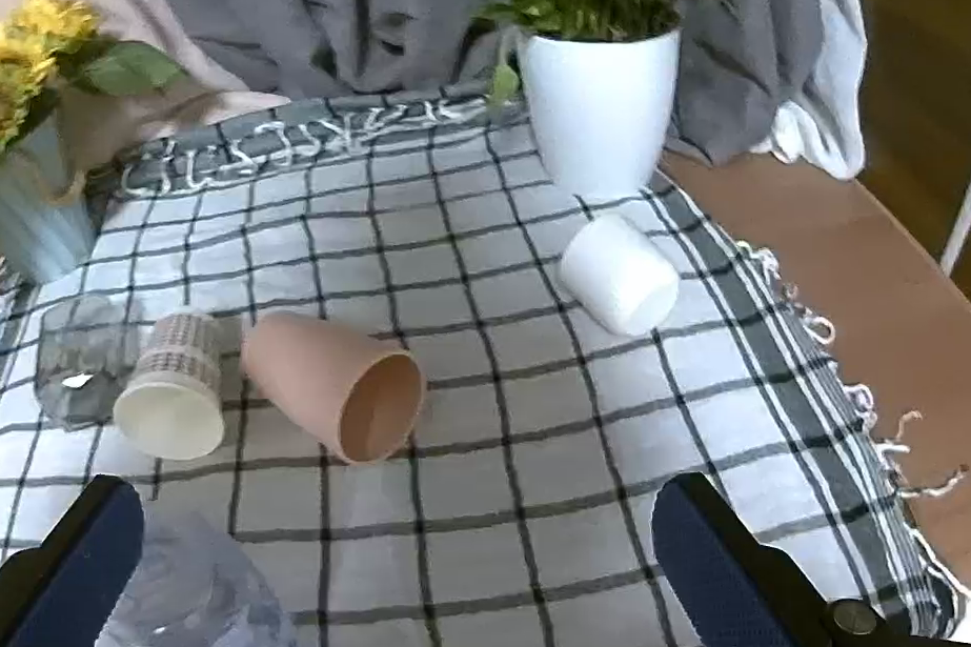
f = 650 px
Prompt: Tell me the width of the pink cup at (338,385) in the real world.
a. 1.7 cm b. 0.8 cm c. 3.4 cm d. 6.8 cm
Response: d.

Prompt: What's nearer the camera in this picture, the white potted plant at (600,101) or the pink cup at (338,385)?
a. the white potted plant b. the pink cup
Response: b.

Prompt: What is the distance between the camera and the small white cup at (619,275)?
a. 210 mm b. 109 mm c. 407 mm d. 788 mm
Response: c.

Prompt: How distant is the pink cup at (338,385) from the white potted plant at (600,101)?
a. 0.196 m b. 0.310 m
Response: b.

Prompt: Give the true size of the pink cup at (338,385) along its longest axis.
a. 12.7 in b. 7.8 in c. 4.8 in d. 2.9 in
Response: c.

